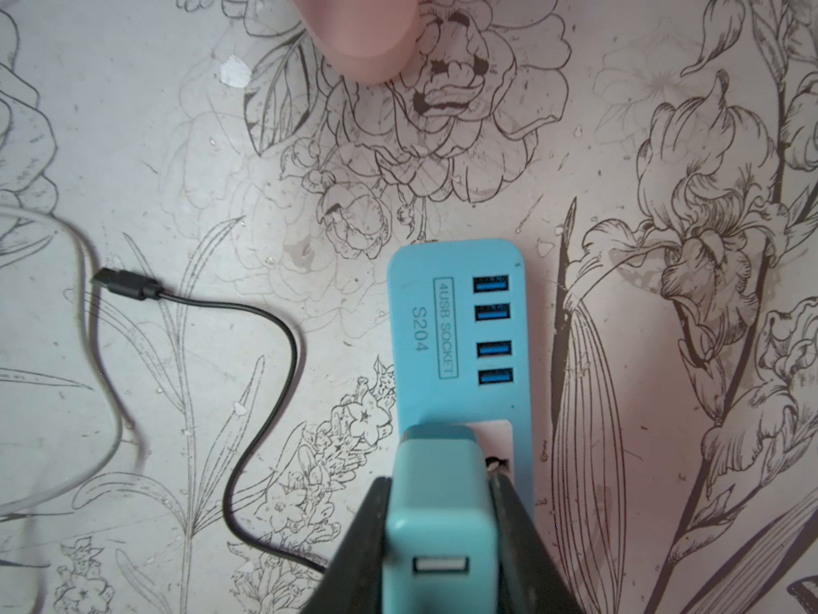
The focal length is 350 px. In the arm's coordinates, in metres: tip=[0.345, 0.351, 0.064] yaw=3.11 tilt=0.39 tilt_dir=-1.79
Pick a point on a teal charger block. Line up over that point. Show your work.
Teal charger block: pixel (439, 533)
Spot straight below the gripper: (441, 497)
Offset right in the picture ≈ -0.002 m
Offset up in the picture ≈ 0.007 m, after correcting for the viewing angle (in raw pixels, the point is below the landing spot)
Picture right, in the arm's axes = (cos(yaw), sin(yaw)) = (cos(3.11), sin(3.11)) = (-1.000, 0.032)
Picture up, in the arm's axes = (-sin(yaw), cos(yaw)) = (-0.032, -1.000)
Move = offset right × picture right + offset up × picture up = -0.002 × (-1.000, 0.032) + 0.007 × (-0.032, -1.000) = (0.002, -0.007) m
New position = tip + move = (0.345, 0.351) + (0.002, -0.007) = (0.347, 0.344) m
Distance to move = √(0.002² + (-0.007)²) = 0.007 m
Already lined up (within 0.02 m)? 0.007 < 0.02, so yes
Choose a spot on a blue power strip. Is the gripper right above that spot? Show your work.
Blue power strip: pixel (456, 286)
Spot straight below the gripper: (441, 497)
Offset right in the picture ≈ 0.007 m
Offset up in the picture ≈ 0.053 m
Picture right, in the arm's axes = (cos(yaw), sin(yaw)) = (cos(3.11), sin(3.11)) = (-1.000, 0.032)
Picture up, in the arm's axes = (-sin(yaw), cos(yaw)) = (-0.032, -1.000)
Move = offset right × picture right + offset up × picture up = 0.007 × (-1.000, 0.032) + 0.053 × (-0.032, -1.000) = (-0.009, -0.053) m
New position = tip + move = (0.345, 0.351) + (-0.009, -0.053) = (0.336, 0.298) m
Distance to move = √((-0.009)² + (-0.053)²) = 0.054 m
Lined up (within 0.02 m)? 0.054 ≥ 0.02, so no
